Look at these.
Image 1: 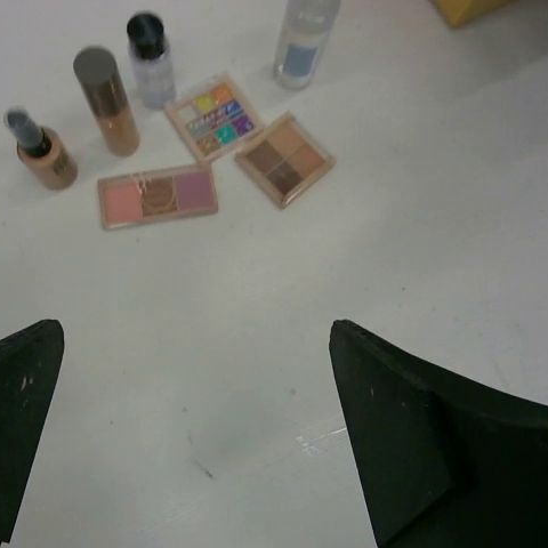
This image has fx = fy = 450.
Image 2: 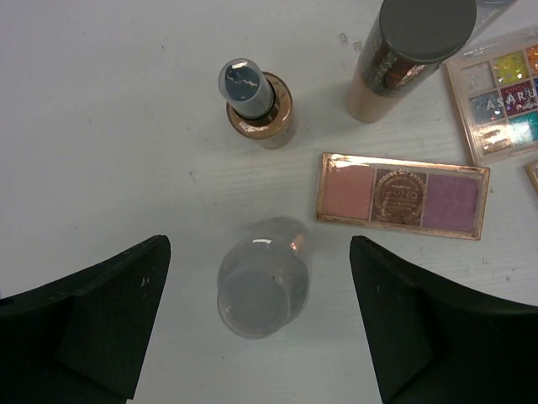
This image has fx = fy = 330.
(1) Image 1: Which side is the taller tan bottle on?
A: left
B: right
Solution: A
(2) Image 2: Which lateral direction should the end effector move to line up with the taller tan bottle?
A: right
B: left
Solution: A
